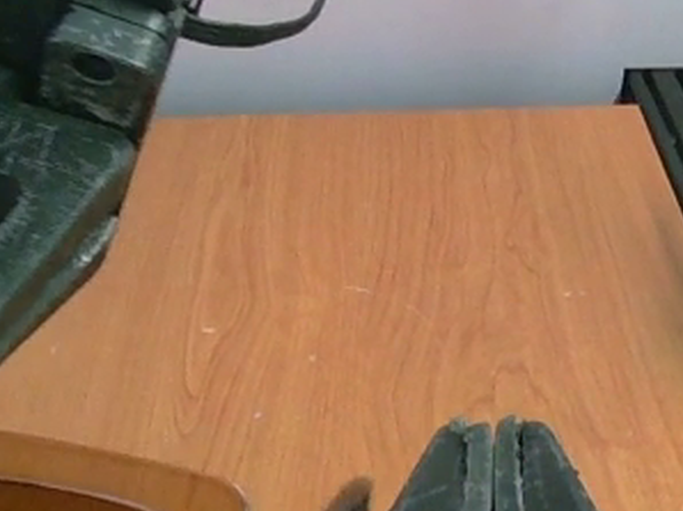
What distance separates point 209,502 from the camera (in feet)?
0.562

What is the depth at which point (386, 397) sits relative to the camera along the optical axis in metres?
0.517

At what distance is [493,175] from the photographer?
0.667 m

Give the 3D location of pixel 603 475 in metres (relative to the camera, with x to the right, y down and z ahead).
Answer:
(0.136, 0.114, 0.463)

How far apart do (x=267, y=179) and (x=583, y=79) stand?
0.300 meters

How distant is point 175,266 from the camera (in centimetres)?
61.7

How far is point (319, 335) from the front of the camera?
55.9 centimetres

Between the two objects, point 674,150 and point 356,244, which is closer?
point 356,244

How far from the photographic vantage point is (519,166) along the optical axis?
0.672 metres

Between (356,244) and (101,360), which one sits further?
(356,244)

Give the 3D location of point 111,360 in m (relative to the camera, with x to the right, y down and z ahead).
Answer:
(-0.132, 0.060, 0.559)

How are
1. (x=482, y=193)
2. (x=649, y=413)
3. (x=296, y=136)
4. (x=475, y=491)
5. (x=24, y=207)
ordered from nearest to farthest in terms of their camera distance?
1. (x=475, y=491)
2. (x=24, y=207)
3. (x=649, y=413)
4. (x=482, y=193)
5. (x=296, y=136)

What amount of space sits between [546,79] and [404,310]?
313mm

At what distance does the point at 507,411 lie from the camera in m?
0.500

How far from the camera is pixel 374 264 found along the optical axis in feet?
1.974

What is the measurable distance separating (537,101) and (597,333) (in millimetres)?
312

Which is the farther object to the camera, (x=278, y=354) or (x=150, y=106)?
(x=278, y=354)

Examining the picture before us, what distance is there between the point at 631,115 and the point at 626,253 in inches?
6.98

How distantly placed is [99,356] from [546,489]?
1.675 ft

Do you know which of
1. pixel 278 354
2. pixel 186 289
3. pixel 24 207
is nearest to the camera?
pixel 24 207

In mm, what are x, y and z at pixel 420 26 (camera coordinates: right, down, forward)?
(66, -194, 745)

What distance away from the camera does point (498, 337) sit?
0.543 m

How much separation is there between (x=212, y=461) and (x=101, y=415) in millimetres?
73
